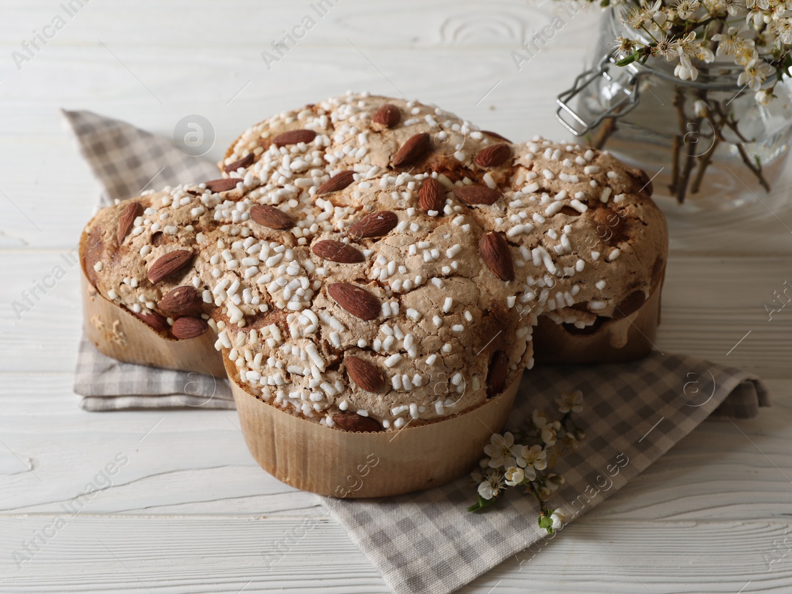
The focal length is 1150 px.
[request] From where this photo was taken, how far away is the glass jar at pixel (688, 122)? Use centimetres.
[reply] 55.4 centimetres
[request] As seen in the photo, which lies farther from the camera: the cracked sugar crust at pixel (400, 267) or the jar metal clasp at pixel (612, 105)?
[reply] The jar metal clasp
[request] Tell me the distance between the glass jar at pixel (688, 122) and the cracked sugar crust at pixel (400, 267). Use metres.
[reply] 0.176 metres
